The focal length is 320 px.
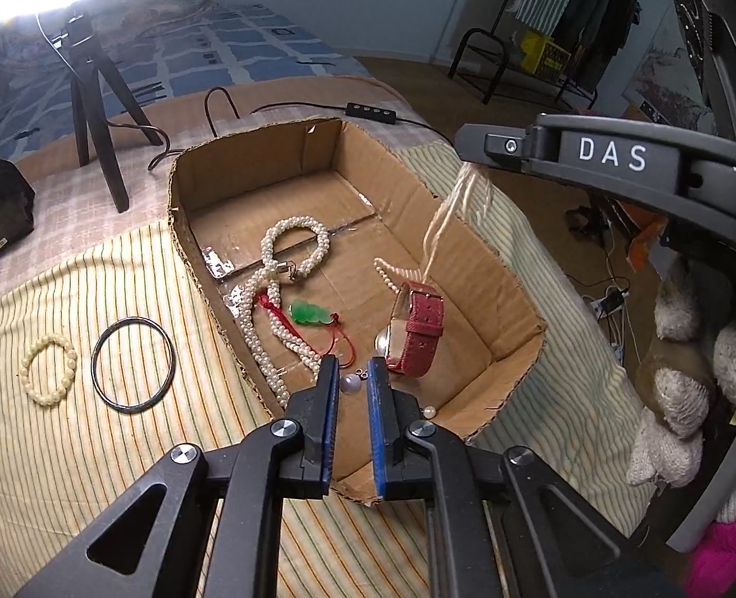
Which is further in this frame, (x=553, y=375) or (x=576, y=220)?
(x=576, y=220)

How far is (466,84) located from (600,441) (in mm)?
1976

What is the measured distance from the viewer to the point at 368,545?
157 mm

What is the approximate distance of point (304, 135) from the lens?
258mm

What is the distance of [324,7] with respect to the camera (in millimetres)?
1083

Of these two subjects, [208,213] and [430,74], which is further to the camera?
[430,74]

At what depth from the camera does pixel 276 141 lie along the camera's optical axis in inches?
9.68

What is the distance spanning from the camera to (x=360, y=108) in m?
0.383

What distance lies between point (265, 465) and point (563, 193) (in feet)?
4.744

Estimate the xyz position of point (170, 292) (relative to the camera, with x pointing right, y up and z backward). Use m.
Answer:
(-0.145, 0.003, -0.206)

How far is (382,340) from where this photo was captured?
0.720 ft

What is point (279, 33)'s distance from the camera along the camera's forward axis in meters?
0.636

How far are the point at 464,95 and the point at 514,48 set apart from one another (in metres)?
0.489

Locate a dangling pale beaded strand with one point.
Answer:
[441,220]

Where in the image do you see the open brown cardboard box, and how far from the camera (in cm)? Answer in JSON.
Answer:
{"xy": [256, 162], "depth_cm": 24.9}

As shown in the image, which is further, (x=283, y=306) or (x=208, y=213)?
(x=208, y=213)

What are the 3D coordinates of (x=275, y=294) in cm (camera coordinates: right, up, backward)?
(-6.4, 0.3, -21.7)

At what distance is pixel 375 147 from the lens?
0.255m

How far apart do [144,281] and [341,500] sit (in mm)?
209
